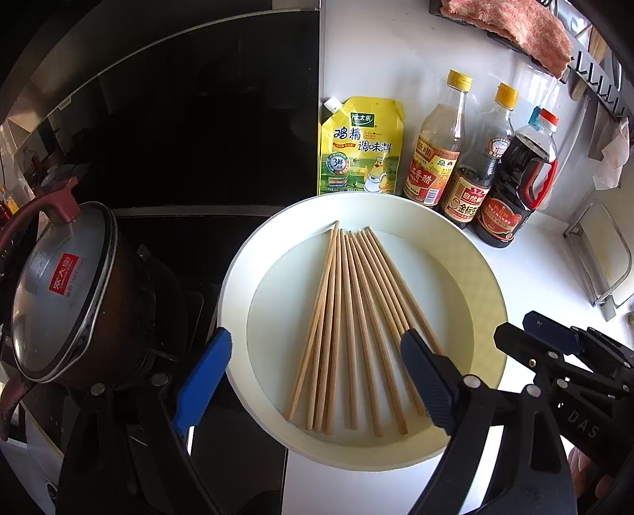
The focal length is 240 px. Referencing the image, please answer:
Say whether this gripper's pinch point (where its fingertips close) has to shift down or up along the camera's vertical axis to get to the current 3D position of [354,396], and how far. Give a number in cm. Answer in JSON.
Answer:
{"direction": "down", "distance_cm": 9.0}

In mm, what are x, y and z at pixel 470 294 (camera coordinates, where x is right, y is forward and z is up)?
(191, 258, -36)

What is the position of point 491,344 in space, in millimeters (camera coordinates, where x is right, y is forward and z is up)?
(188, 201, -85)

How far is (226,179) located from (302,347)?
0.261 metres

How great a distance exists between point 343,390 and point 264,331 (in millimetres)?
100

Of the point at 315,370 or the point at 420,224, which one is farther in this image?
the point at 420,224

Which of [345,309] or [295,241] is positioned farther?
[295,241]

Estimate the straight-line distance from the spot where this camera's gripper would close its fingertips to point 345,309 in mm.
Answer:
132

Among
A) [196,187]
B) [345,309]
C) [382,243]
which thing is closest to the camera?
[345,309]

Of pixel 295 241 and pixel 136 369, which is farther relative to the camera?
pixel 295 241

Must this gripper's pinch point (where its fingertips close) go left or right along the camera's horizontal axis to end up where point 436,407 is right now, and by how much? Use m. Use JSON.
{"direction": "right", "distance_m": 0.045}

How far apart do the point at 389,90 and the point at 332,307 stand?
310mm

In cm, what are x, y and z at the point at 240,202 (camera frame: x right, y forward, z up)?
(-12.1, 36.6, 9.9)

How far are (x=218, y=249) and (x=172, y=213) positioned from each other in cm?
14.7

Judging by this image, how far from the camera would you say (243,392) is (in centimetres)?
15.8

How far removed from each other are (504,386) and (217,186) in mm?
506

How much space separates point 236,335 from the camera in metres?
0.210

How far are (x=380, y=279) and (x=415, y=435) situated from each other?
0.585 feet

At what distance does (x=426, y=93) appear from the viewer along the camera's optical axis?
264 mm

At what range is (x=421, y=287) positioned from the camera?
0.277 m

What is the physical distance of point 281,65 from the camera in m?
0.195

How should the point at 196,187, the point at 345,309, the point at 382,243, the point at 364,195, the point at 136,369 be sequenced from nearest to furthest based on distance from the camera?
the point at 136,369 → the point at 345,309 → the point at 364,195 → the point at 382,243 → the point at 196,187

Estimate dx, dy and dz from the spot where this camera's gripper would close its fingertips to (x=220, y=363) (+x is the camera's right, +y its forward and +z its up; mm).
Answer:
(-42, -35, -9)

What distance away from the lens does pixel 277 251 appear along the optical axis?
0.942ft

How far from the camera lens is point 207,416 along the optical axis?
0.206 metres

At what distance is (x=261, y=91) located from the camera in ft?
0.727

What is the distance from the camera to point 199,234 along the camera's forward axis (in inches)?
13.70
